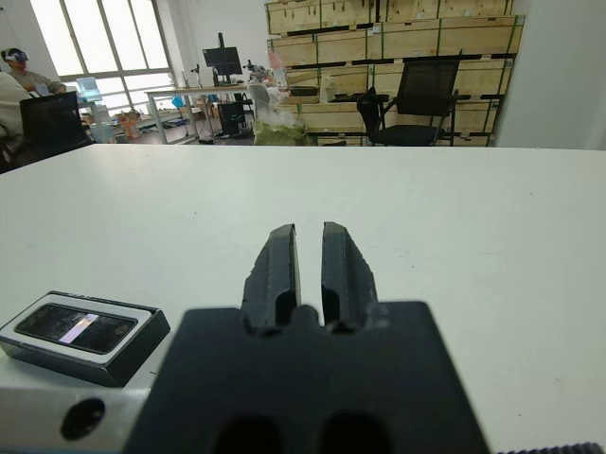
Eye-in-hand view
Along the depth axis, the spot at pixel 465,61 lies beyond the spot at pixel 489,301 by 2128 millimetres.
From where the picture was taken, the spot at pixel 252,156 is about 615 millimetres away.
From the look of it, the spot at pixel 46,26 is 3140 millimetres from the camera.
The distance from the camera to the spot at pixel 549,160 comes out to 481 millimetres.
The scene depth at the spot at pixel 419,78 is 2282 millimetres.
distance from the spot at pixel 465,61 to the spot at pixel 397,182 is roughly 2657 millimetres
Seen from the camera, the spot at pixel 397,182 lies at a depth of 434 millimetres.
